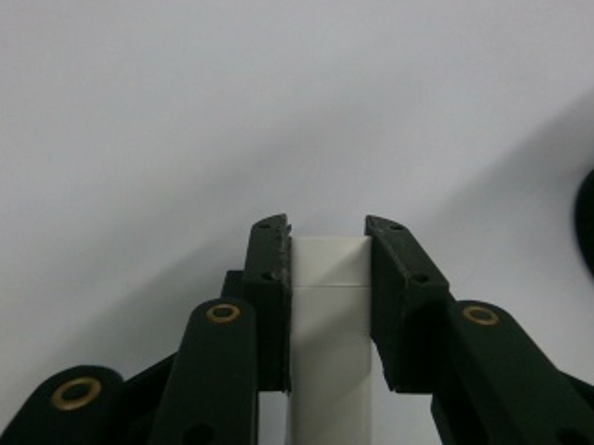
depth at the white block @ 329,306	97 mm.
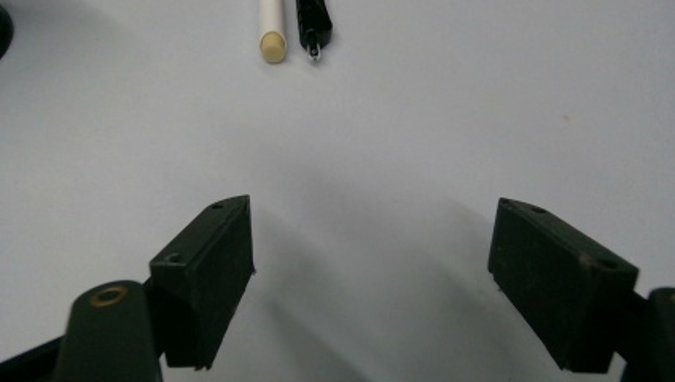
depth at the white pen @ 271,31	155 mm.
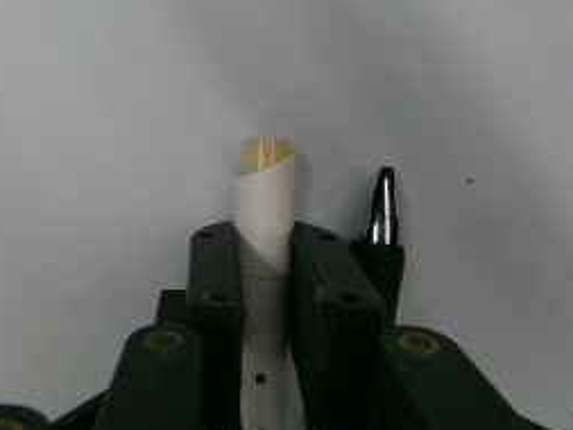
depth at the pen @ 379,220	109 mm.
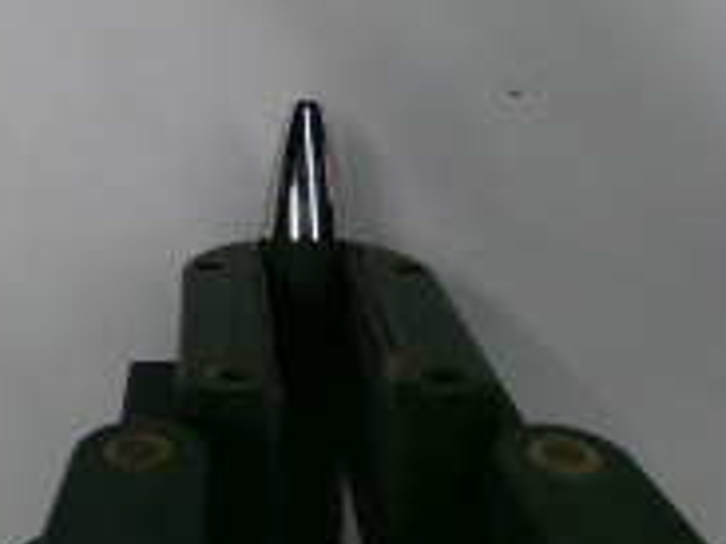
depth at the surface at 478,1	121 mm.
